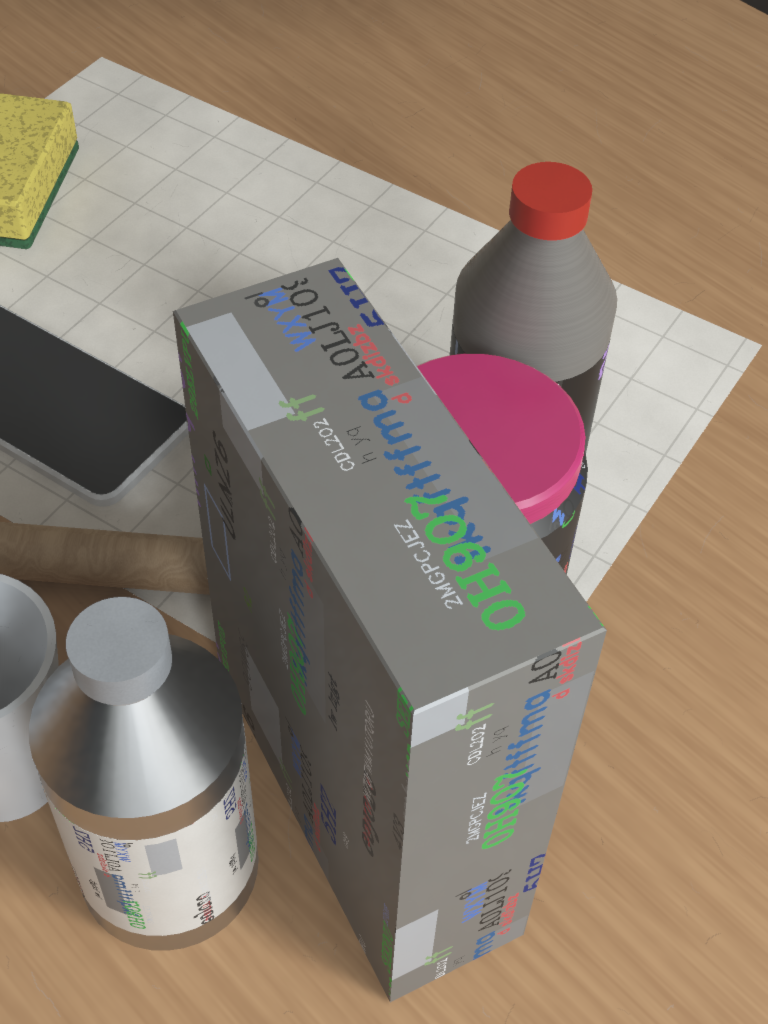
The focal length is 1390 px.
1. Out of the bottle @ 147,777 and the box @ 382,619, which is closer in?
the box
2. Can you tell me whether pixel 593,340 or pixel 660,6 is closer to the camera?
pixel 593,340
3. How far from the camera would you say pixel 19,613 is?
51.8 centimeters
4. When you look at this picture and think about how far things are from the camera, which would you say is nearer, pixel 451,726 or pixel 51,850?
pixel 451,726
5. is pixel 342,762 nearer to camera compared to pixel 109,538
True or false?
true
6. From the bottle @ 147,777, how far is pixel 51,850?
13.7 centimeters
